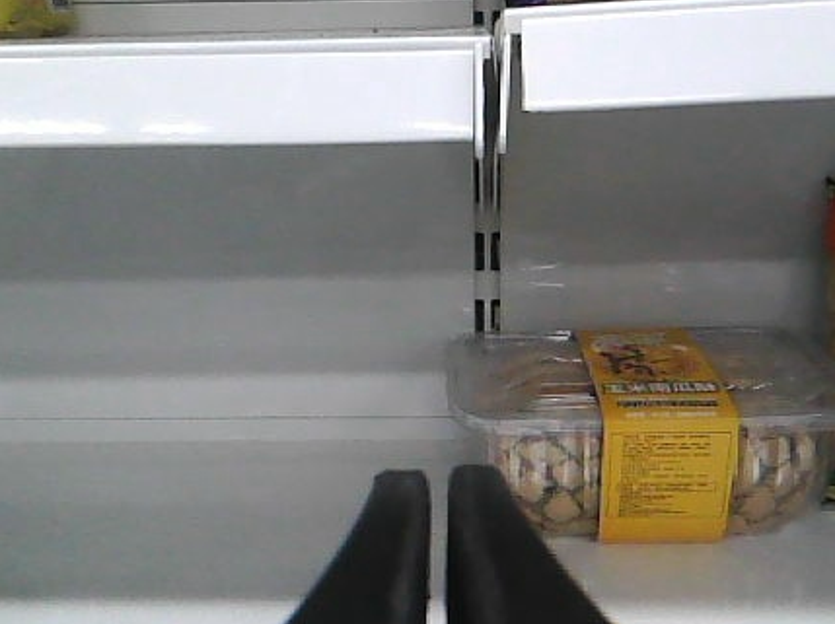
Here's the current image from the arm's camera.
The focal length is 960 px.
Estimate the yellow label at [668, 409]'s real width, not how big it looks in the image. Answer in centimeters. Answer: 7.2
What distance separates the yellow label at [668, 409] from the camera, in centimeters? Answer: 52.9
